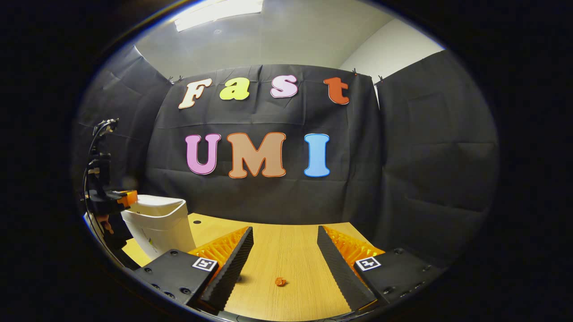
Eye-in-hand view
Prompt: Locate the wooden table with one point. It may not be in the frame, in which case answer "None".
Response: (287, 250)

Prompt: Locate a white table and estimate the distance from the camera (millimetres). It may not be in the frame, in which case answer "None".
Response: None

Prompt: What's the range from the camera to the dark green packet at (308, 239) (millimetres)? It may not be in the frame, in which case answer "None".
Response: None

